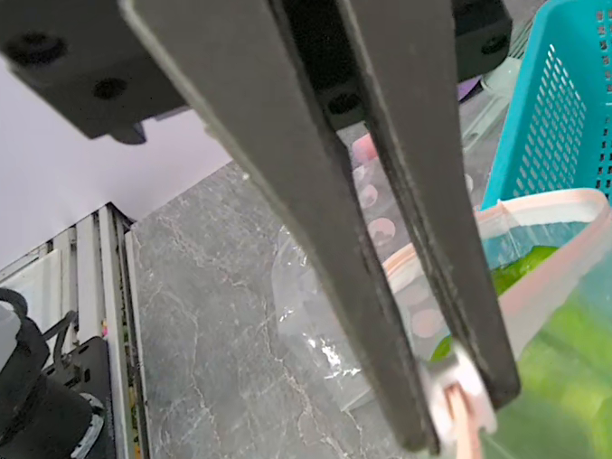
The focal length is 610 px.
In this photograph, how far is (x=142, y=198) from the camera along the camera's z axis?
34.76 inches

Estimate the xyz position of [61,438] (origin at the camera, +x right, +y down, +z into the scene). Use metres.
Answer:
(-0.185, 0.157, 0.593)

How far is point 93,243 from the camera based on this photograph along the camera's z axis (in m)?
0.835

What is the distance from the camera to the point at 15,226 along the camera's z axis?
87.0cm

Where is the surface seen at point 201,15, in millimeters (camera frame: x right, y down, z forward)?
(-13, -28, 90)

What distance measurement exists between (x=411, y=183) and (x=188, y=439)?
1.705 feet

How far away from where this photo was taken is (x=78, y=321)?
0.758 metres

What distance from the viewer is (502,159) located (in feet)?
1.364

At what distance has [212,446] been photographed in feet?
1.806

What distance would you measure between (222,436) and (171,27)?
0.496 metres

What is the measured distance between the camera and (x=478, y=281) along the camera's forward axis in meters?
0.088

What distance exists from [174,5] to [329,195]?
3.2cm

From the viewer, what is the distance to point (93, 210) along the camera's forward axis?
87.7 cm

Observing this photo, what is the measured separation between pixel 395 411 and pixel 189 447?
504 millimetres

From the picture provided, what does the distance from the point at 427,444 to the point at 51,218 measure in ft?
2.774

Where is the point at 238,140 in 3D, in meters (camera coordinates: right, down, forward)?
(-0.008, -0.012, 0.091)

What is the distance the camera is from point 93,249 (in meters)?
0.827
